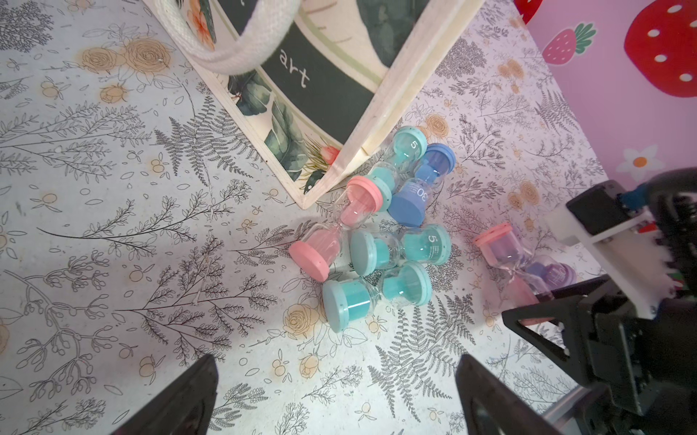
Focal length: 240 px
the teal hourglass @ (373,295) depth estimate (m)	0.22
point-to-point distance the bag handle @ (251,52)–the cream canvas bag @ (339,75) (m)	0.05
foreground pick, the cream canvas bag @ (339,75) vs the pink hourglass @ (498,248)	cream canvas bag
